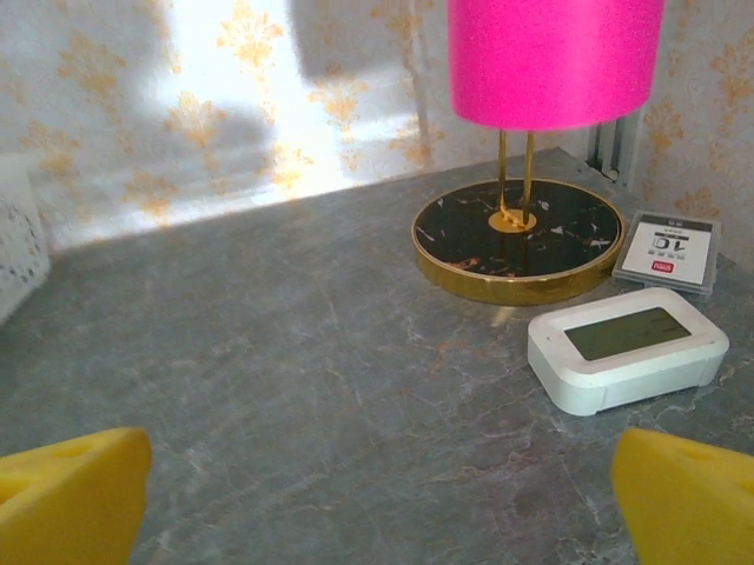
**Getting the white digital clock @ (619, 350) to the white basket @ (25, 261) means moving it which way on screen, right or left?**
left

**Thinking about the white digital clock @ (619, 350), would the white basket @ (25, 261) need to go farther away from the camera or closer to the camera to end up in the same spot?**
closer

**In this photo, would you say the white digital clock @ (619, 350) is down or up from the white basket @ (25, 261)?**
down

